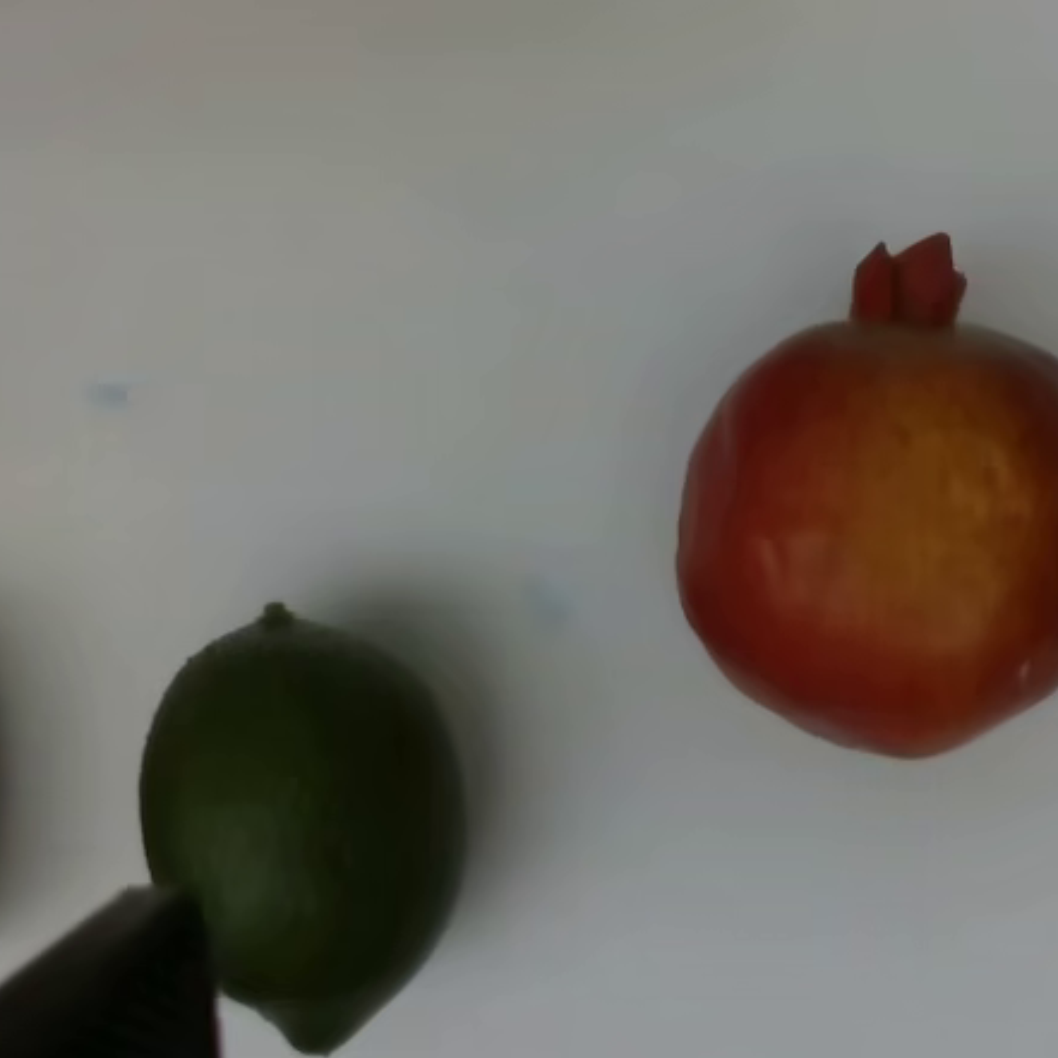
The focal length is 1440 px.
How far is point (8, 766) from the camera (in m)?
0.324
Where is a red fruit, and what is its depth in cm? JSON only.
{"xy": [898, 543], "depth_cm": 23.0}
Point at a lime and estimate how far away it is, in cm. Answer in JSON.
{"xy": [303, 819], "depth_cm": 25.7}
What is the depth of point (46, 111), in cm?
32.8
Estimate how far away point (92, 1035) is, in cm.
10.6
